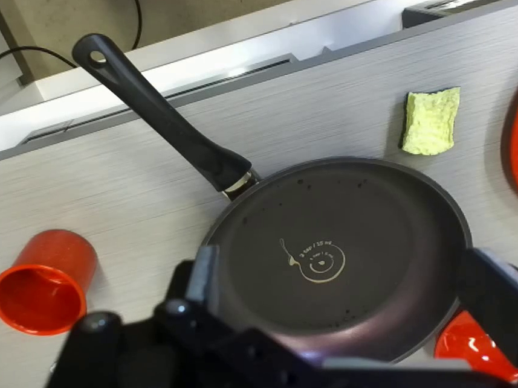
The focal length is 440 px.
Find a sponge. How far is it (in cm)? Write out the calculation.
Location: (431, 108)
Edge pixels: (427, 154), (434, 93)
Size in the image = sqrt((434 - 427)^2 + (154 - 93)^2) = 61 px
Physical size ≈ 6.2 cm
Depth = focal length * physical size / size in the image = 440 * 6.2 / 61 = 44.7 cm
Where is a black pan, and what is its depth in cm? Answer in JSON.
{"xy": [340, 236], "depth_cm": 52.4}
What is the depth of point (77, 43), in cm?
33.2
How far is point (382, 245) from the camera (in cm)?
53.4
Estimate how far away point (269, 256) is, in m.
0.53
